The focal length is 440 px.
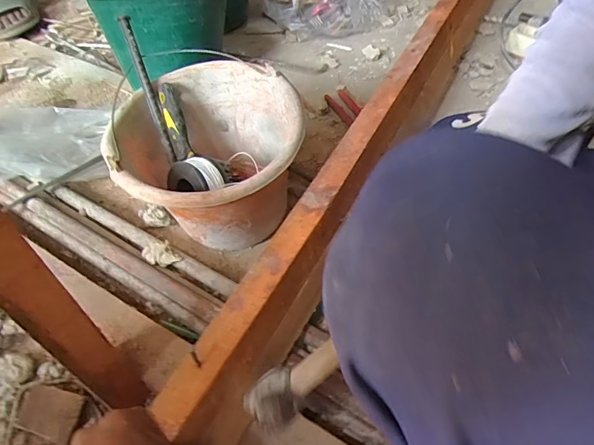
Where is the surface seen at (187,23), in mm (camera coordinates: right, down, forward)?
(-174, -318, 697)

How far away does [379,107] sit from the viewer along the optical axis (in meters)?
0.568

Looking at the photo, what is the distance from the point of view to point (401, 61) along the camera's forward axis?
0.640 m

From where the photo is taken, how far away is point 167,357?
473mm

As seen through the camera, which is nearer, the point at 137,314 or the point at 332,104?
the point at 137,314

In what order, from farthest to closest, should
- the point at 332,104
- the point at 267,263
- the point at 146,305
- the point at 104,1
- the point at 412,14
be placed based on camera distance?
the point at 412,14
the point at 332,104
the point at 104,1
the point at 146,305
the point at 267,263

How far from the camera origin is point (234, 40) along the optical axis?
96.6 cm

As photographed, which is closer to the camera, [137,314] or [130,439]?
[130,439]

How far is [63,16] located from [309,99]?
65.9 centimetres

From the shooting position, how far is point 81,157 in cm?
71.7

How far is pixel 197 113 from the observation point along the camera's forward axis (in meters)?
0.630

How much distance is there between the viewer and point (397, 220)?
141 mm

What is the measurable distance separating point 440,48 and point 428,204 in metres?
0.669

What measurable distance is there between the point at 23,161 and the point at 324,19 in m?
0.662

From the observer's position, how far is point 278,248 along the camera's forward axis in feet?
1.423

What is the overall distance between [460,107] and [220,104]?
45.9 centimetres

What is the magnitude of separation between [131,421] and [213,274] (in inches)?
9.94

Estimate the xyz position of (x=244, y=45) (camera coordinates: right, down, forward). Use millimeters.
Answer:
(-116, -392, 963)

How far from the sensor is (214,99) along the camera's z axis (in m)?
0.622

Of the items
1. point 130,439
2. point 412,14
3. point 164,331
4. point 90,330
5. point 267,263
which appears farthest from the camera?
point 412,14

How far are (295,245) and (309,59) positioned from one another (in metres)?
0.622

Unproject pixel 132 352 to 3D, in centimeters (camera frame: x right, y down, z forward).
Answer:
(-18.1, 14.3, 48.0)

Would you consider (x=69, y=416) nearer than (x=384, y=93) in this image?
Yes
